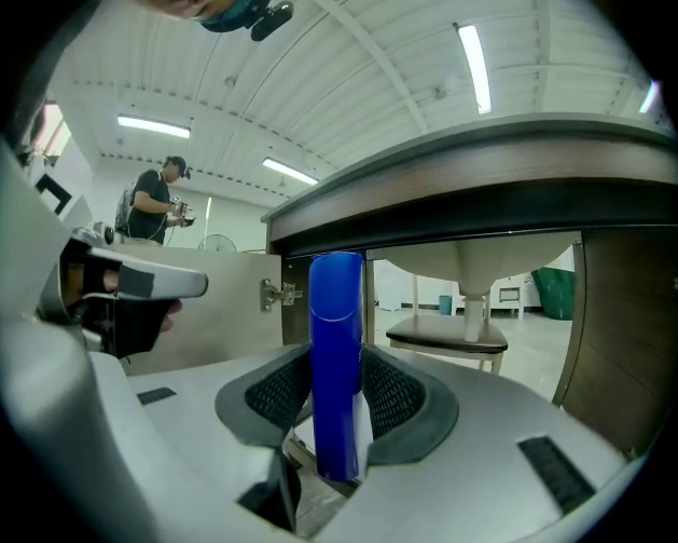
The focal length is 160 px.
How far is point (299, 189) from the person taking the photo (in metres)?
3.771

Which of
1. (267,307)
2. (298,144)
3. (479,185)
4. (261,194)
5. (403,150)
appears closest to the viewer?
(479,185)

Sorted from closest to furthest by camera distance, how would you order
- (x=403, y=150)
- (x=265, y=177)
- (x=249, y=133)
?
(x=403, y=150) < (x=249, y=133) < (x=265, y=177)

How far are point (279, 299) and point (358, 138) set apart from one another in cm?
284.4

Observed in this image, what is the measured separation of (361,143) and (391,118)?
0.658 m

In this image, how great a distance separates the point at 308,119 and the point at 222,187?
2564mm

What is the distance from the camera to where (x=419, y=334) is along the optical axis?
1.521 feet

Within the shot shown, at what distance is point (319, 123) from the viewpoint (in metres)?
1.802

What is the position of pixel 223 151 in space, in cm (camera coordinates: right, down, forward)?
(-202.7, -207.7, 207.1)

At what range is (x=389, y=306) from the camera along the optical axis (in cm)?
259.9

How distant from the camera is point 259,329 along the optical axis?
10.55 inches

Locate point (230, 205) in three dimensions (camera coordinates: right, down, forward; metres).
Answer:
(-2.620, -1.563, 3.301)

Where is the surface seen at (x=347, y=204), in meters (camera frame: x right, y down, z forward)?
(0.010, -0.081, 0.187)

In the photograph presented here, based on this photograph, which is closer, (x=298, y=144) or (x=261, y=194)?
(x=298, y=144)

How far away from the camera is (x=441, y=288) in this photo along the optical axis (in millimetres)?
2360

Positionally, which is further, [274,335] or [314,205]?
[274,335]

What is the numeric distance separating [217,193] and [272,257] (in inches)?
162.05

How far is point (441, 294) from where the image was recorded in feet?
7.714

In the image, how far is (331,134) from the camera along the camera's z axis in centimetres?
202.8

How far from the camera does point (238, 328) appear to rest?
0.804ft

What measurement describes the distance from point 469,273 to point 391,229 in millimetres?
175

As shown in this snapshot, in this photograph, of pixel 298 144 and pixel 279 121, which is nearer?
pixel 279 121

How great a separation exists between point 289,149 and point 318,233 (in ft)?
9.141
